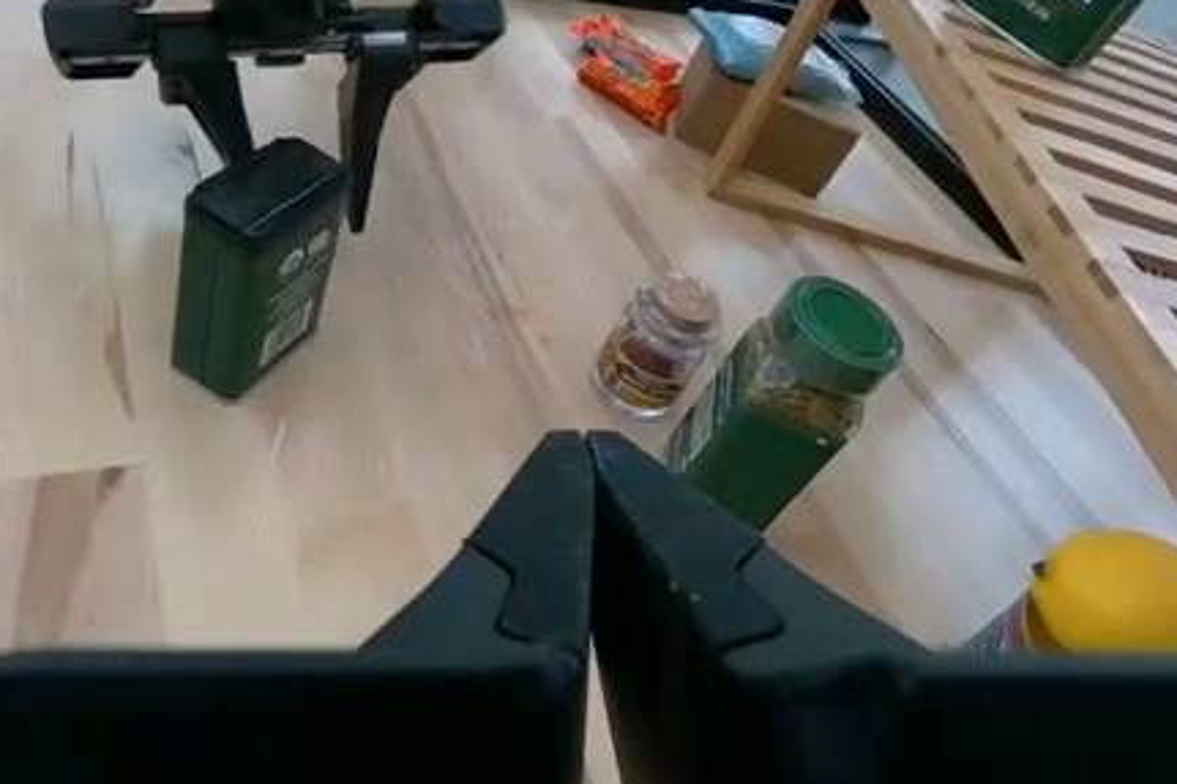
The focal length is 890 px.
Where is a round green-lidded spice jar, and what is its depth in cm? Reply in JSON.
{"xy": [774, 416], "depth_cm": 30.9}
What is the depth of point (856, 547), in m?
0.380
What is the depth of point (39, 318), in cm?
32.8
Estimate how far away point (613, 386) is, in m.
0.387
